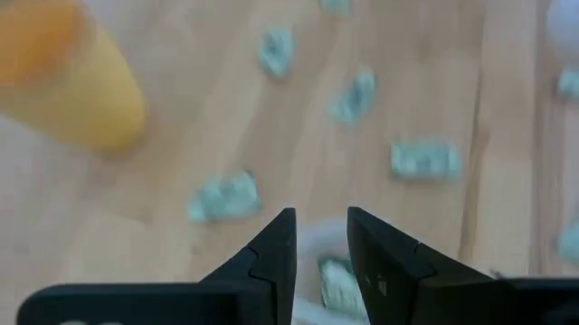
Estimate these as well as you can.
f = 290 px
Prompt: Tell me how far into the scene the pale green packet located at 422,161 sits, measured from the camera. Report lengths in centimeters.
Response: 23.4 cm.

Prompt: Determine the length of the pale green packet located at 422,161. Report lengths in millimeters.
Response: 59 mm.

